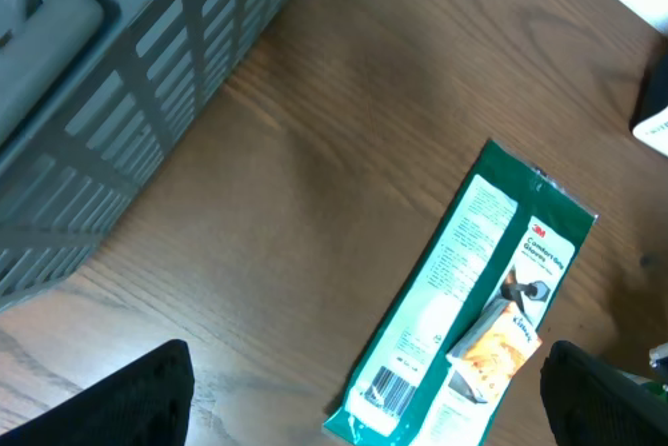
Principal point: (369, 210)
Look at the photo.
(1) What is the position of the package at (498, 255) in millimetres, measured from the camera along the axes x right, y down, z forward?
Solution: (119, 42, 405)
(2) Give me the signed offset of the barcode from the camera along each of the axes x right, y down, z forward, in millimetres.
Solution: (15, 153, 360)
